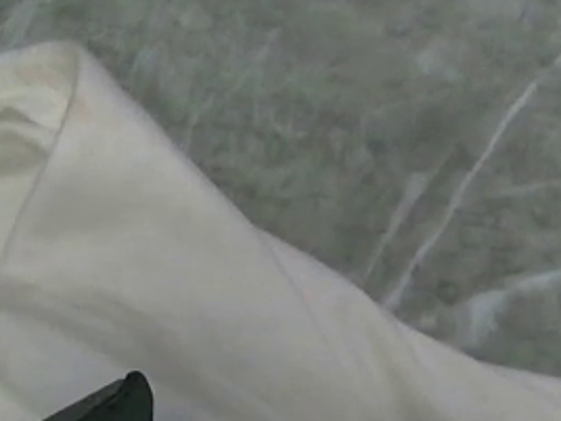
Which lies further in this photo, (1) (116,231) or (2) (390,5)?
(2) (390,5)

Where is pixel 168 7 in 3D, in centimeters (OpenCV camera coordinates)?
(-2.9, -5.3, 23.1)

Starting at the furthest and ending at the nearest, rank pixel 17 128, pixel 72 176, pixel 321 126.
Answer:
pixel 321 126 > pixel 17 128 > pixel 72 176

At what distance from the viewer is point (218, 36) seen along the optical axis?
0.767 ft

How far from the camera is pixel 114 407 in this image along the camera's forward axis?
5.17 inches

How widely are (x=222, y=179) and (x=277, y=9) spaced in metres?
0.05

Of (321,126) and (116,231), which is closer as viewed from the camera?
(116,231)

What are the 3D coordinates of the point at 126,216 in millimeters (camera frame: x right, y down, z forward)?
(-34, 2, 192)

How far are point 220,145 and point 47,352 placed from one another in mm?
73

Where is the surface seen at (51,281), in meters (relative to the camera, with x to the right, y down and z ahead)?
(-0.050, 0.016, 0.189)

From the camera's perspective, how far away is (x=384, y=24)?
9.69 inches

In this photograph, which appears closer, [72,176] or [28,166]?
[72,176]

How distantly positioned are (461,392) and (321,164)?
0.260 feet

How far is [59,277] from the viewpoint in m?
0.19

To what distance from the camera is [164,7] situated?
0.23m

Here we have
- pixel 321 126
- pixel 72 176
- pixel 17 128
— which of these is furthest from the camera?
pixel 321 126

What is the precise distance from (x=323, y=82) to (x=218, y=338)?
82 mm

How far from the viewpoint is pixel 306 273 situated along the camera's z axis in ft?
0.72

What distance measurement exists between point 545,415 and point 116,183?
0.15 m

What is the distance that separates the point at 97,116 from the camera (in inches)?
7.41

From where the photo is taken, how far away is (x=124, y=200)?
7.54 inches

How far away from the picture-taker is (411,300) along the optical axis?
0.793ft

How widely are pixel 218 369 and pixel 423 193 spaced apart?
0.08 meters
